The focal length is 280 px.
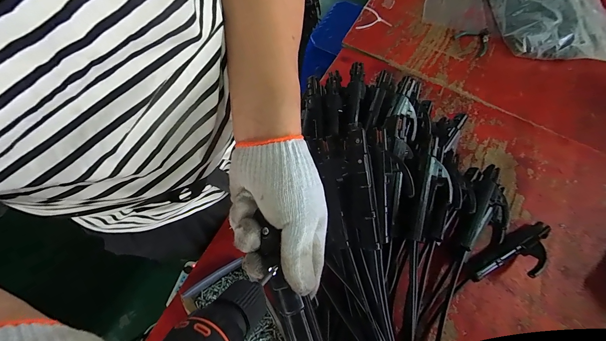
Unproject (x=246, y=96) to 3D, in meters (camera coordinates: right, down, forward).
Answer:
(-0.052, -0.067, 0.250)

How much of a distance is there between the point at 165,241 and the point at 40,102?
13.05 inches

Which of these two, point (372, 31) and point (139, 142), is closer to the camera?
point (139, 142)

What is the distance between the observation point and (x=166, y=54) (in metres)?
0.212

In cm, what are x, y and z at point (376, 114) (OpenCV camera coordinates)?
(14.9, -11.5, 56.5)

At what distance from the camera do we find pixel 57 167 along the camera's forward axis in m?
0.200

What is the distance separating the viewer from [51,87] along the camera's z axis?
16.7 centimetres

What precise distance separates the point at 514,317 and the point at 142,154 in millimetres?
661

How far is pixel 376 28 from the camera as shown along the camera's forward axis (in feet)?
2.685

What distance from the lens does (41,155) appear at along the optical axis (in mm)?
194

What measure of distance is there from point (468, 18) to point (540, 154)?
0.475m

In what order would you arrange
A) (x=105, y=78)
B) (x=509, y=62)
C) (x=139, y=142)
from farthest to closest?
(x=509, y=62) > (x=139, y=142) > (x=105, y=78)

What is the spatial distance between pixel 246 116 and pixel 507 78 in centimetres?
84.2

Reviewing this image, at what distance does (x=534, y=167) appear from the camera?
0.633m

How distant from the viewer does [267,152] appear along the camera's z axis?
9.09 inches

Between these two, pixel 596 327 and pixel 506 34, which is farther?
pixel 506 34

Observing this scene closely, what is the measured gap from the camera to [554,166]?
0.633 metres

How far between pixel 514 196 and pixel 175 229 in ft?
2.267

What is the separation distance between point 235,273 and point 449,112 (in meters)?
0.622

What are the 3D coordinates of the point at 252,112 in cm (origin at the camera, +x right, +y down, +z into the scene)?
(-4.5, -5.2, 24.5)

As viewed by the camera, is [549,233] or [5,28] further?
[549,233]

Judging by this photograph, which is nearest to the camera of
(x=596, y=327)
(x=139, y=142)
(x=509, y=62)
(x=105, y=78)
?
(x=105, y=78)

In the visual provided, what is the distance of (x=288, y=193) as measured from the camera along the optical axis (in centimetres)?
22.1
